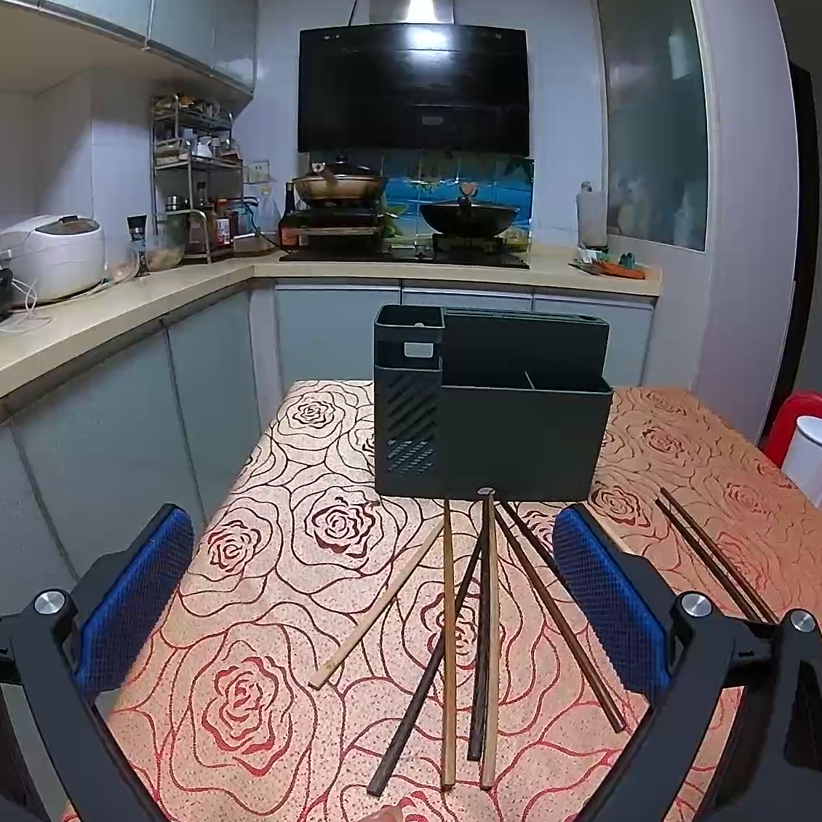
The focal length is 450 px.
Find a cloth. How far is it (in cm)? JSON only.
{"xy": [254, 758], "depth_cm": 17.5}
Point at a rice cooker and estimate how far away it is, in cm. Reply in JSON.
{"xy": [49, 252], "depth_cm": 81.2}
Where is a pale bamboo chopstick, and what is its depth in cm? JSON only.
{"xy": [376, 610], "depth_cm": 28.3}
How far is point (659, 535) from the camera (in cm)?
33.1
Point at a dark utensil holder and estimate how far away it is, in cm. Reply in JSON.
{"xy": [497, 400], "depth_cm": 36.2}
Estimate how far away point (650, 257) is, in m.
1.14
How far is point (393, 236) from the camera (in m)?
1.71
